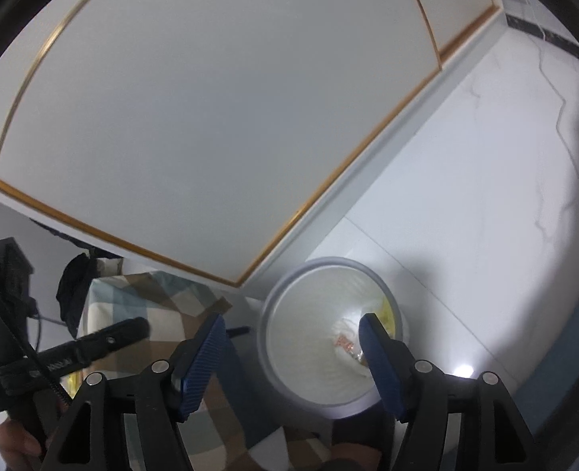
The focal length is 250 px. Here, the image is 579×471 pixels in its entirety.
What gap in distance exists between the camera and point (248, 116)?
33.9 centimetres

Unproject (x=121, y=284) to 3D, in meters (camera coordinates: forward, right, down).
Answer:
(0.371, -0.310, 0.085)

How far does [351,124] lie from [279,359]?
1.448 feet

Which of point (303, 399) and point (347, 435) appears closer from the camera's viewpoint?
point (303, 399)

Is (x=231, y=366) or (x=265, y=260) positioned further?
(x=265, y=260)

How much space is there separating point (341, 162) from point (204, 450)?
55.7 cm

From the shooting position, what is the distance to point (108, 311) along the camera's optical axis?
307mm

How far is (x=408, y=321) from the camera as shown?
414mm

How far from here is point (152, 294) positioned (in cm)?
41.3

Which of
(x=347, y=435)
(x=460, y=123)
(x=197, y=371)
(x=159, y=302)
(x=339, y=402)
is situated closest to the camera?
(x=197, y=371)

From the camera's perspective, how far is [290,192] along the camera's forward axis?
0.47 meters

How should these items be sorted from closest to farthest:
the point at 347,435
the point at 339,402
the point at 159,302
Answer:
the point at 339,402 → the point at 347,435 → the point at 159,302

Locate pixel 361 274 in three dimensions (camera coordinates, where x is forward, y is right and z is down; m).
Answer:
(0.307, 0.093, 0.050)

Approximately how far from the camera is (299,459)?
27.1cm

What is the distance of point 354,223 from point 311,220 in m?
0.11

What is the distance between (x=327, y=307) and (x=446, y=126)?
0.54m

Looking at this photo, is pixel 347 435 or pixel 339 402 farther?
pixel 347 435

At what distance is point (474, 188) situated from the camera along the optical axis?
0.41 metres

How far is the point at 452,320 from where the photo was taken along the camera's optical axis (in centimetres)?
36.3

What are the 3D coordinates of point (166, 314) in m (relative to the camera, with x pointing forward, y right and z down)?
(0.384, -0.221, 0.137)

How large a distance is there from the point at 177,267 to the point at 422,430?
45.7 centimetres

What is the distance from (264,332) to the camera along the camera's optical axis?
33.0 cm

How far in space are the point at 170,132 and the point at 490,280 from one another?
58.0 centimetres
